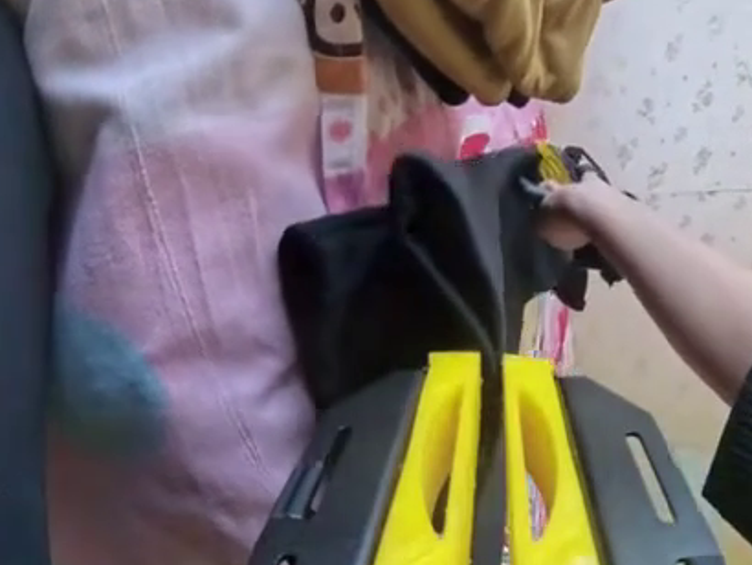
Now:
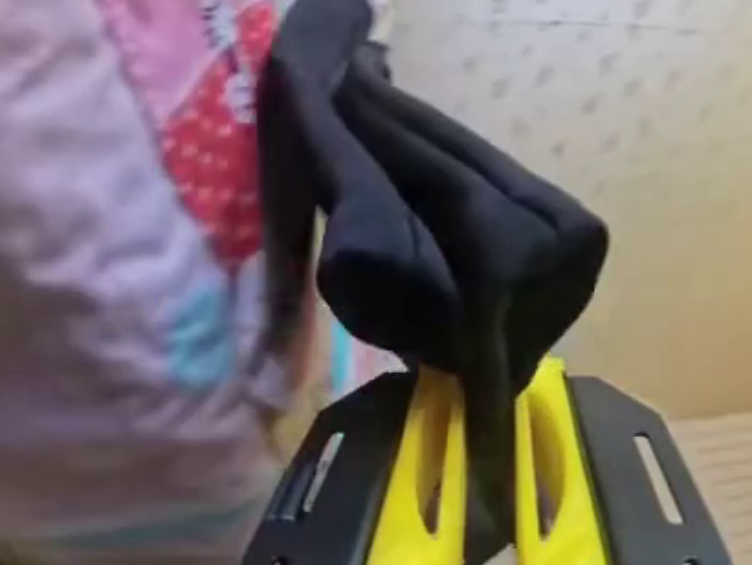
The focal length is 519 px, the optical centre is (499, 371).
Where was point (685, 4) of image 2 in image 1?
out of view
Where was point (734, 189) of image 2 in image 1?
out of view
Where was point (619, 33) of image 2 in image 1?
out of view
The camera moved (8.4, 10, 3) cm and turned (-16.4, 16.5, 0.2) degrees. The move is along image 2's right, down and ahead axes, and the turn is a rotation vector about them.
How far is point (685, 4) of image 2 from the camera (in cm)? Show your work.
Same point in image 1: out of view, so can't triangulate
Depth ~ 165.6 cm
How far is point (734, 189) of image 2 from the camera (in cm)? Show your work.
Same point in image 1: out of view, so can't triangulate
Depth ~ 229.5 cm
